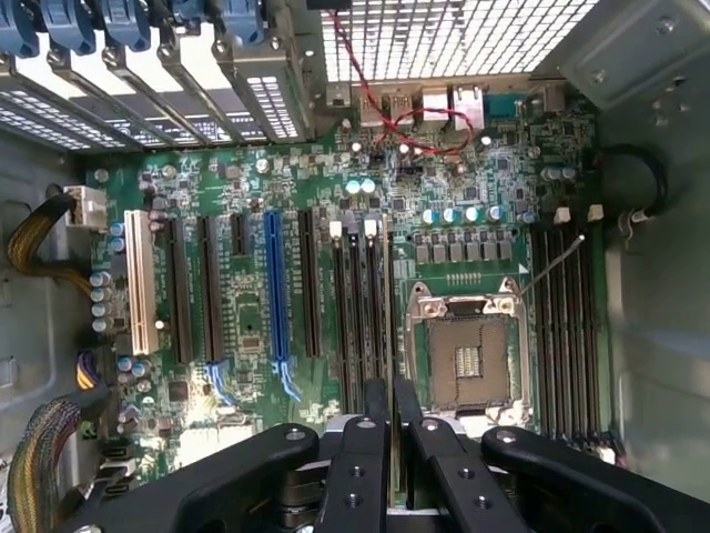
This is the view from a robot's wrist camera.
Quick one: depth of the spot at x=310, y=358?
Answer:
0.277 metres.
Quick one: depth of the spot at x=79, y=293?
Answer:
0.269 metres.
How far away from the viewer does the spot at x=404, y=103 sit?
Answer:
0.260 metres.
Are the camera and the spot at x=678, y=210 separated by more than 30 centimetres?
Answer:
No.
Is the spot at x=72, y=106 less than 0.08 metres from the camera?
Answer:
No.
